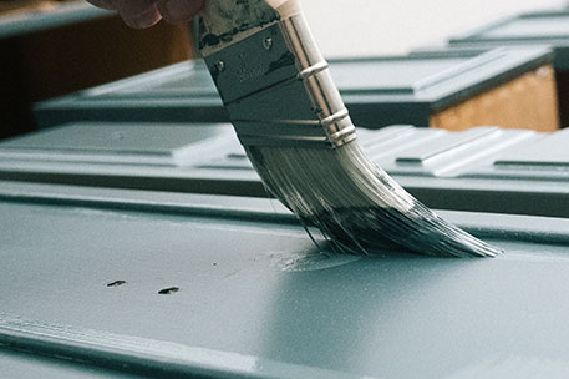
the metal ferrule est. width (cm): 5
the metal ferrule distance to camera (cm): 56
